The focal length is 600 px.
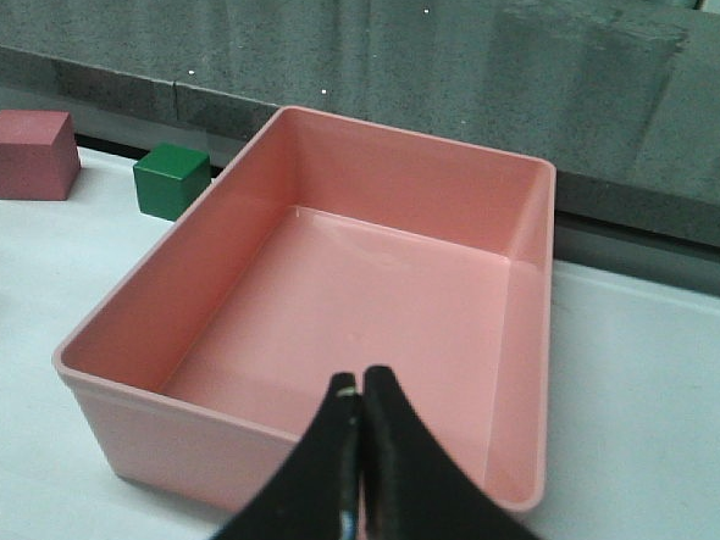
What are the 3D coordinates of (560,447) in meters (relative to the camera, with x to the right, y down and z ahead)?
(0.135, 0.119, 0.410)

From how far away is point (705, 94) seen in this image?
0.69 metres

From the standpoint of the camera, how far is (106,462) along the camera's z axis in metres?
0.37

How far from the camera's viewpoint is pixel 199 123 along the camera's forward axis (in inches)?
22.34

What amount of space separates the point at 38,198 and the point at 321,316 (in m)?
0.29

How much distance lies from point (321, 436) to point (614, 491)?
36.4 centimetres

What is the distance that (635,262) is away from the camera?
0.55m

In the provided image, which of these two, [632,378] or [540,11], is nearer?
[632,378]

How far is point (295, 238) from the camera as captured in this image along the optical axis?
1.778 ft

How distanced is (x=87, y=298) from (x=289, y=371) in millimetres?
173

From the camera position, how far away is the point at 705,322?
0.52 metres

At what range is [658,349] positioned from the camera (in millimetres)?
492

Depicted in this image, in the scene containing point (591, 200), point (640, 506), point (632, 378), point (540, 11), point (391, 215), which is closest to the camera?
point (640, 506)

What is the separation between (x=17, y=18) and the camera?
2.024ft

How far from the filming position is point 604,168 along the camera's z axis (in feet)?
1.71

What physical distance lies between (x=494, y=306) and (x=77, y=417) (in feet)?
1.05

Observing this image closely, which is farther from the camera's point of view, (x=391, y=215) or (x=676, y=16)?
(x=676, y=16)

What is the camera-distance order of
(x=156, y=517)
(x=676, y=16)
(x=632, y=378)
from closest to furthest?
(x=156, y=517) < (x=632, y=378) < (x=676, y=16)

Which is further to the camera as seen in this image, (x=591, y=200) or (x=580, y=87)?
(x=580, y=87)

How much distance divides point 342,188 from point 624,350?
27.6cm

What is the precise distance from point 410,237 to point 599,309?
0.18 meters

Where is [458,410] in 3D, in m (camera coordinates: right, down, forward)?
(0.068, 0.096, 0.417)

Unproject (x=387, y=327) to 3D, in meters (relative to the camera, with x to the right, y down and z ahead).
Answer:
(0.021, 0.045, 0.470)
